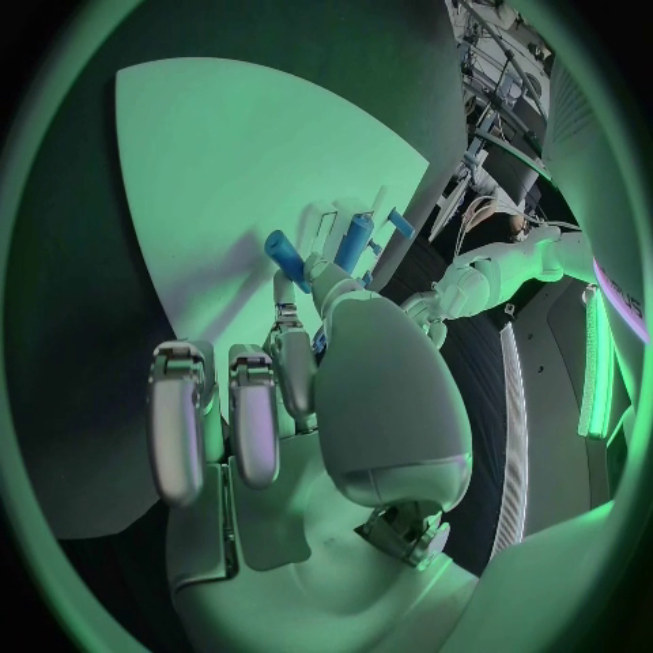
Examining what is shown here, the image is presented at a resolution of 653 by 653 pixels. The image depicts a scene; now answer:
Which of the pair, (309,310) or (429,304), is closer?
(309,310)

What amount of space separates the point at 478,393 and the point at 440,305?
1599 mm

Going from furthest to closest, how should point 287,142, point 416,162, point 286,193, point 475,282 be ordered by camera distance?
1. point 475,282
2. point 416,162
3. point 286,193
4. point 287,142

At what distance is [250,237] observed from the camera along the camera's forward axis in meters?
0.106

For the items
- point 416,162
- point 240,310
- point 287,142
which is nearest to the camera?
point 287,142

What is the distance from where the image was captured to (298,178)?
0.104 metres

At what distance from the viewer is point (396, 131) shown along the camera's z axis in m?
0.135

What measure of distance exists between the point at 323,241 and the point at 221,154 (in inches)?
3.92

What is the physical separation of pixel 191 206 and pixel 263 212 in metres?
0.045

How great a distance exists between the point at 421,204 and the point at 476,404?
5.360ft

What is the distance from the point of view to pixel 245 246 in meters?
0.108

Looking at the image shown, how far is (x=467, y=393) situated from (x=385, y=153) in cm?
174.9

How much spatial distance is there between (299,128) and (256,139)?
0.090 ft

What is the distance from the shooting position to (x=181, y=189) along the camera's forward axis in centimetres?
5.8

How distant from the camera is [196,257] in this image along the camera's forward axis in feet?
0.276

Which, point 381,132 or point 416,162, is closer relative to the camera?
point 381,132

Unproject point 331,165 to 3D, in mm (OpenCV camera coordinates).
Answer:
(7, -94, 115)

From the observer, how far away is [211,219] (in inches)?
3.10

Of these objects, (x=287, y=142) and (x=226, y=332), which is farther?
(x=226, y=332)

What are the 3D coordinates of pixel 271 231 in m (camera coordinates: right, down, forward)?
(-0.035, -0.052, 0.117)

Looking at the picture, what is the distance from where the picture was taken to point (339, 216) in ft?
0.465

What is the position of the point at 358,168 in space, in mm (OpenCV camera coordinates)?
(32, -111, 137)

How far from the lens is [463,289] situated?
1.028ft
